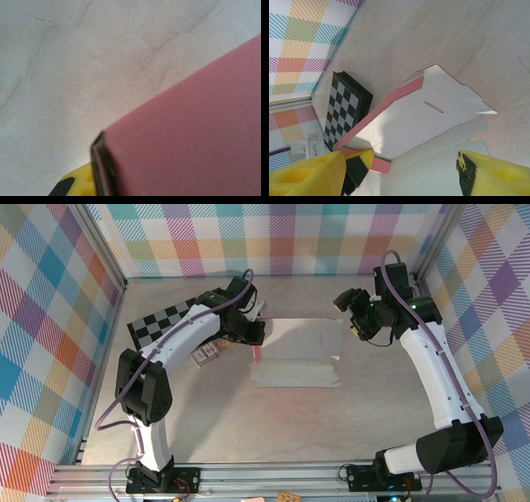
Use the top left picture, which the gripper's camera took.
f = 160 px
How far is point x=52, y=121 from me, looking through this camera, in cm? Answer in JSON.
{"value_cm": 20.6}
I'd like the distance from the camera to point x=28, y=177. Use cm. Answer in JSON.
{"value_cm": 20.3}
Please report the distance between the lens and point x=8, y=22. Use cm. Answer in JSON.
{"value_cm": 18.0}
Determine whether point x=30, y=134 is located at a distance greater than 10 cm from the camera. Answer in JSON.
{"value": true}
